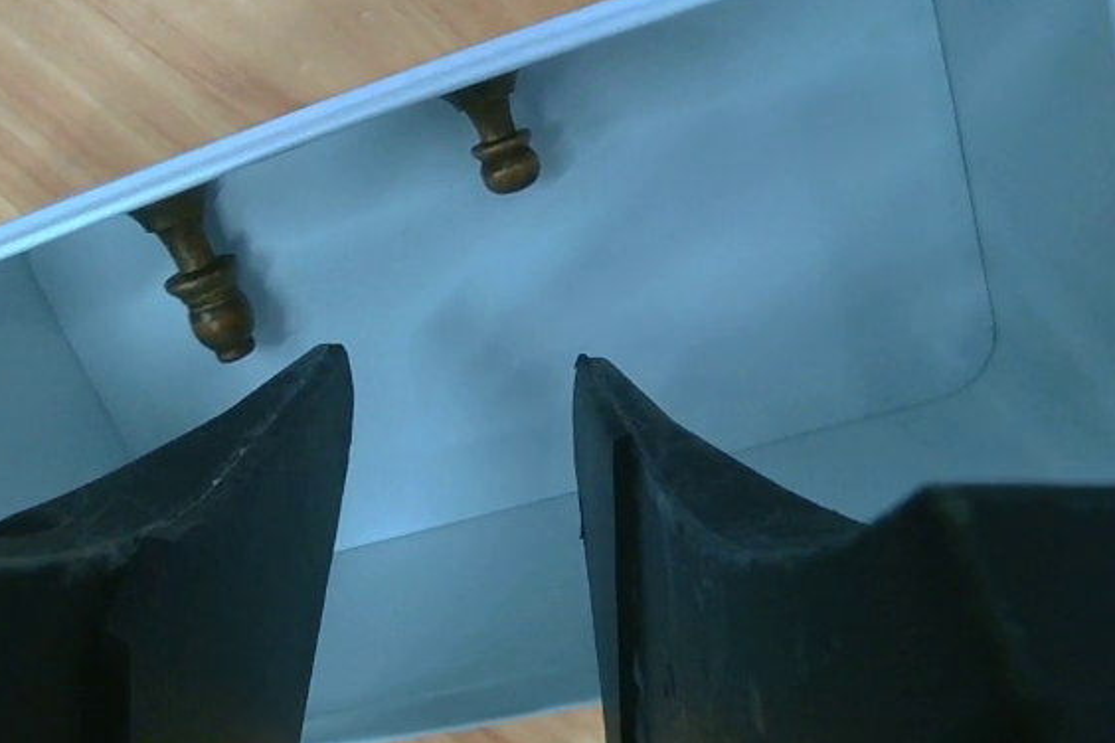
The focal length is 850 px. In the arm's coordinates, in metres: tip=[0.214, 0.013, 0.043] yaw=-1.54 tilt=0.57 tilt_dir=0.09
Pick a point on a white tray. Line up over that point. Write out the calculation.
White tray: at (829, 226)
Spot straight below the gripper: (471, 309)
Error right in the image ~ 0.072 m
Error up in the image ~ 0.019 m
Image right, in the arm's axes = (cos(yaw), sin(yaw)) = (cos(-1.54), sin(-1.54)) = (0.031, -1.000)
Image up, in the arm's axes = (-sin(yaw), cos(yaw)) = (1.000, 0.031)
Move = error right * image right + error up * image up = 0.072 * (0.031, -1.000) + 0.019 * (1.000, 0.031) = (0.021, -0.071) m
New position = tip + move = (0.214, 0.013) + (0.021, -0.071) = (0.235, -0.058) m
Length of the move = sqrt(0.021**2 + (-0.071)**2) = 0.074 m
Lined up to begin with (within 0.02 m)? 0.074 >= 0.02, so no
